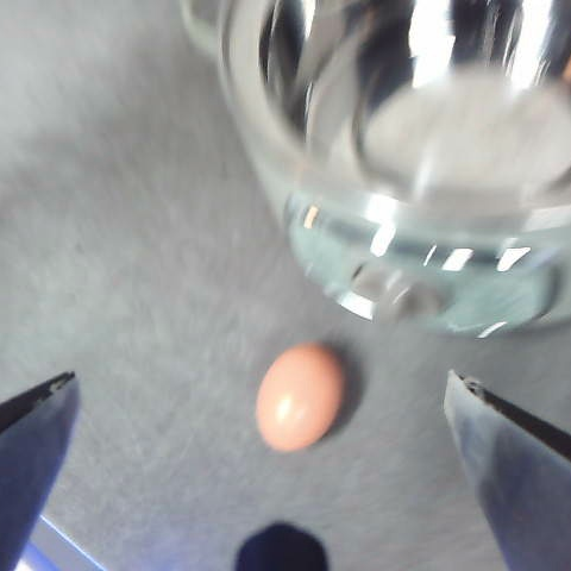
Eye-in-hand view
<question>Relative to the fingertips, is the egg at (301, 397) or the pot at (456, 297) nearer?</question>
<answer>the pot</answer>
